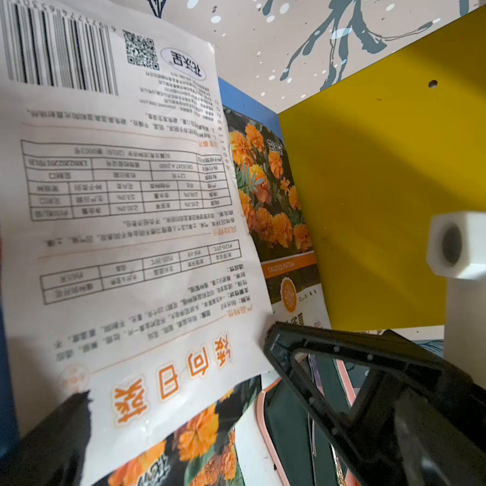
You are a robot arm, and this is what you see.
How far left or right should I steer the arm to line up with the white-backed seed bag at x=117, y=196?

left: 5.2 cm

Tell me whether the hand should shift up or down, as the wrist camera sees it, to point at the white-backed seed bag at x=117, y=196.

up

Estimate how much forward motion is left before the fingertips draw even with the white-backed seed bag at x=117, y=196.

approx. 5.8 cm

